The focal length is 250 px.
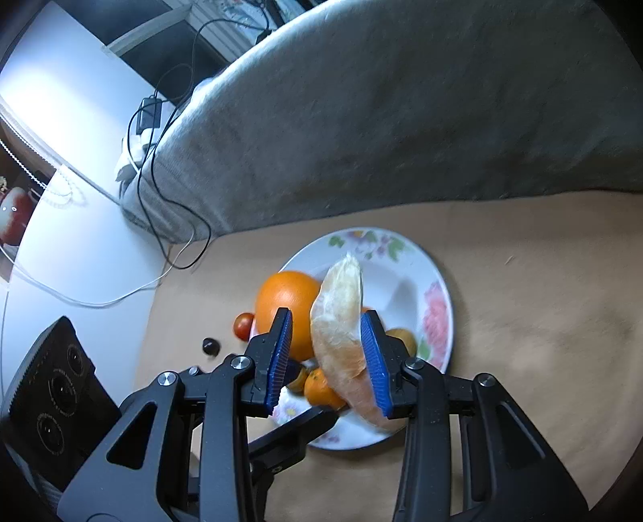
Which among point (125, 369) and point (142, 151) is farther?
point (125, 369)

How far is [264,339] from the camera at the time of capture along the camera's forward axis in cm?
9.3

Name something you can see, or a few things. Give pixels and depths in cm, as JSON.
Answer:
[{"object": "floral plate", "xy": [418, 264], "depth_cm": 16.5}, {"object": "peeled pomelo wedge", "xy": [342, 337], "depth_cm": 12.8}, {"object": "charger", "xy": [148, 117], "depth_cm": 29.7}, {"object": "cherry tomato", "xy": [244, 325], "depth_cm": 24.4}, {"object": "grey cushion", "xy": [402, 112], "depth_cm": 13.6}]

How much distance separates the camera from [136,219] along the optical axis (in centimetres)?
42.4

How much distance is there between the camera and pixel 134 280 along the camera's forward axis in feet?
1.47

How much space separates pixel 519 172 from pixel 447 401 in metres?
0.18

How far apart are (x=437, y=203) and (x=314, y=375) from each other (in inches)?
7.05

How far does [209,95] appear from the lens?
0.506 feet

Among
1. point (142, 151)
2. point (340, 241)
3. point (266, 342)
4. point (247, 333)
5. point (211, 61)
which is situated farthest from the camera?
point (211, 61)

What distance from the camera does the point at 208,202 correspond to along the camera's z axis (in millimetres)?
314

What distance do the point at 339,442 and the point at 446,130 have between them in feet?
0.73

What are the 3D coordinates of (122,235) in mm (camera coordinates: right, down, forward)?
(-457, -41, 427)

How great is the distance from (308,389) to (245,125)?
8.21 inches

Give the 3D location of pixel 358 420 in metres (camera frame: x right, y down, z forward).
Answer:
(0.024, 0.115, 0.141)

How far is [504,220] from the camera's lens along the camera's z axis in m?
0.16

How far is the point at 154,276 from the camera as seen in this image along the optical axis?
49.6 cm

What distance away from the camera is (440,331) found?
0.14m

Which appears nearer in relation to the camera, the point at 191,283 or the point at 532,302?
the point at 532,302
